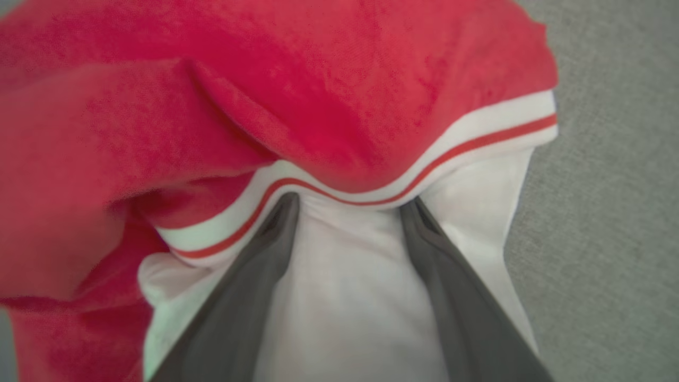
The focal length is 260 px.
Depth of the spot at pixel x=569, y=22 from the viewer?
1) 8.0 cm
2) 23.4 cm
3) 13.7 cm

1

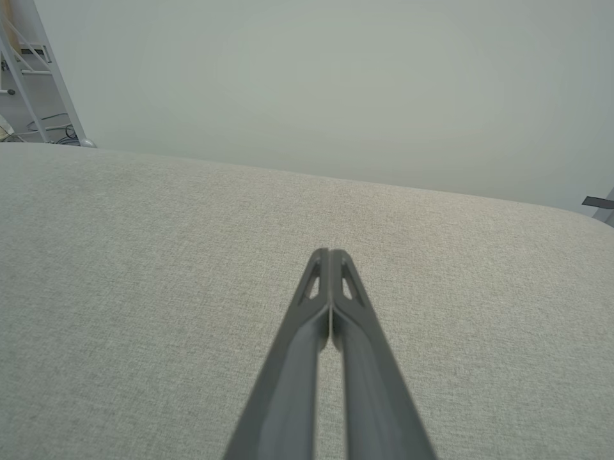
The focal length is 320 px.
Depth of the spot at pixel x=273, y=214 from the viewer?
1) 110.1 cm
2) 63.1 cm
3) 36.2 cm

3

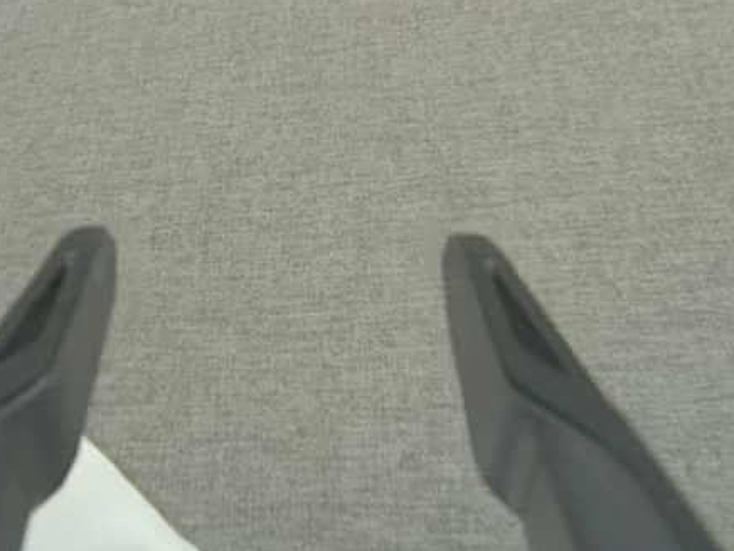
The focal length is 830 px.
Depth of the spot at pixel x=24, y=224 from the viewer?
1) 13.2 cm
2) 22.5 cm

2

